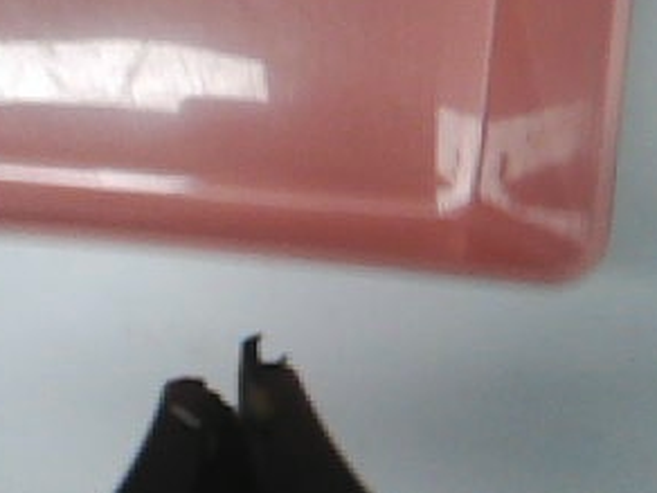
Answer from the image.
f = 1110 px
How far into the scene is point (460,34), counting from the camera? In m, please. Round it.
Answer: 0.36 m
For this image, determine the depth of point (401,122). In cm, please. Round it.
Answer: 36 cm
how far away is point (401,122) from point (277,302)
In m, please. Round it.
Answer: 0.07 m
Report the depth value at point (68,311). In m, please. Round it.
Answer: 0.36 m
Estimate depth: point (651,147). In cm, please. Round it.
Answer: 37 cm
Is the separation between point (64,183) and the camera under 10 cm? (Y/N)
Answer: N
